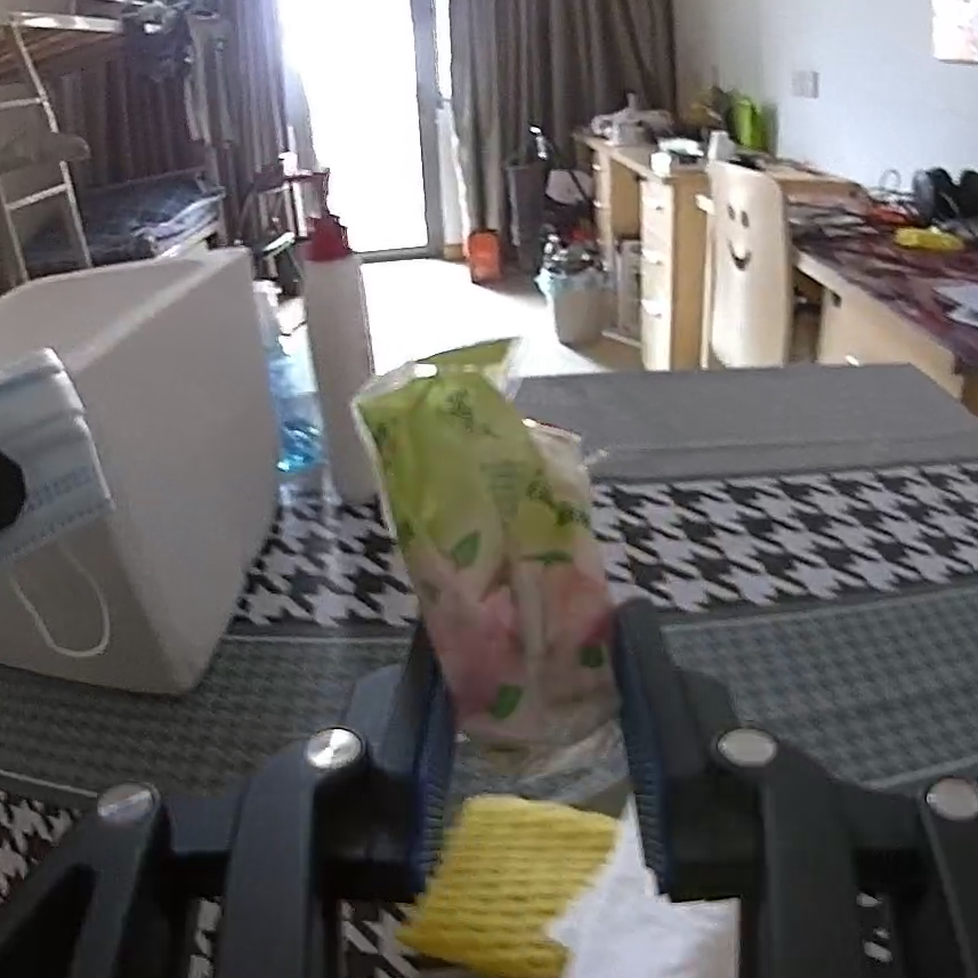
> Which should a helper touch first if told to work through the objects from right to left in this photo, the green tissue pack at <502, 530> or the mask at <35, 417>?
the green tissue pack
> Is the claim 'the red cap at <326, 237> is not on the left side of the photo' correct?
no
> Splitting the image with a vertical line between the green tissue pack at <502, 530> and the red cap at <326, 237>, is the red cap at <326, 237> in the left or right part?
left
